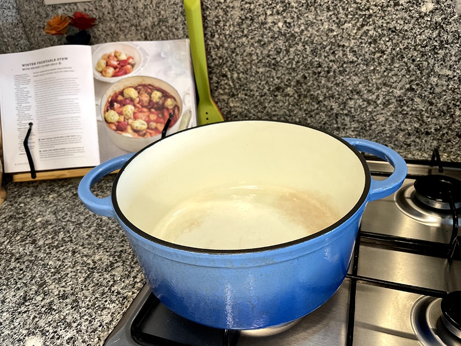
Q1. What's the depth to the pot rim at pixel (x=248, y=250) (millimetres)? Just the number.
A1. 498

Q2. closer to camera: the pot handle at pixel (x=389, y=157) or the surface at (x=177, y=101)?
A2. pot handle at pixel (x=389, y=157)

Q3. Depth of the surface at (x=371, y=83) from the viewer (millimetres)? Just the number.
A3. 806

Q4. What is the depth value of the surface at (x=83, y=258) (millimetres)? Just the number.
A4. 708

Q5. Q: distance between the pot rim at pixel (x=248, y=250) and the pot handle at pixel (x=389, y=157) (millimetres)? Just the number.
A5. 218

